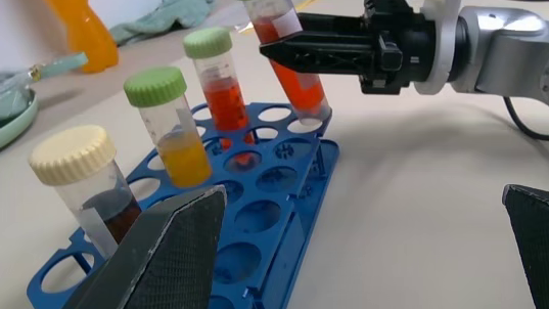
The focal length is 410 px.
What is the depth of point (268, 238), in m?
0.218
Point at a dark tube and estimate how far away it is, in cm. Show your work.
Position in the image: (93, 194)
Edge pixels: (66, 206), (116, 164)
Apparent span = √((116 − 66)² + (206 − 164)²) = 65 px
True span ≈ 2.9 cm
Depth = focal length × true span ÷ apparent span = 410 × 2.9 ÷ 65 = 18.3 cm
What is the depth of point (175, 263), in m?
0.072
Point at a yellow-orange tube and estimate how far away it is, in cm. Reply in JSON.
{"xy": [175, 127], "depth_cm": 24.4}
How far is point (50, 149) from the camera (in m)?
0.180
